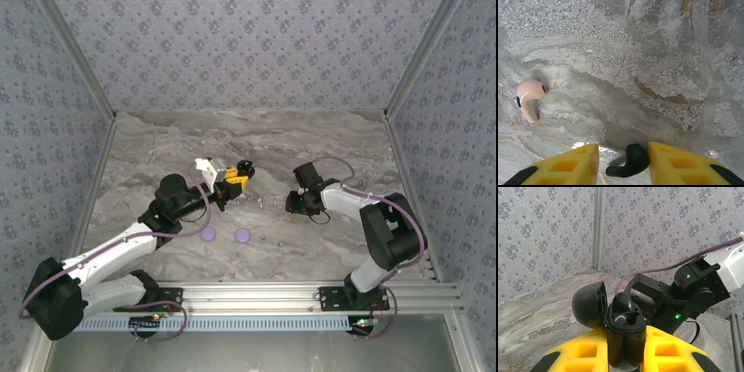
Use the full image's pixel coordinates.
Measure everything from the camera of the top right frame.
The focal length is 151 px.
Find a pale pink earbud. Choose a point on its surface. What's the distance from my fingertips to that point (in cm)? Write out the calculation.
Where the fingertips would meet: pixel (623, 149), depth ≈ 9.3 cm
Pale pink earbud: pixel (529, 96), depth ≈ 9.6 cm
Ahead = object depth − fingertip depth = 9.6 − 9.3 = 0.3 cm
Right of the fingertips ≈ -6.1 cm
Down from the fingertips ≈ -3.3 cm
Distance = √(ahead² + right² + down²) = √(0.3² + (-6.1)² + (-3.3)²) = 6.9 cm
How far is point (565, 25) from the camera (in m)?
0.093
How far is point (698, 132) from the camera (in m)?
0.085
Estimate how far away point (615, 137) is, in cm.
9.8
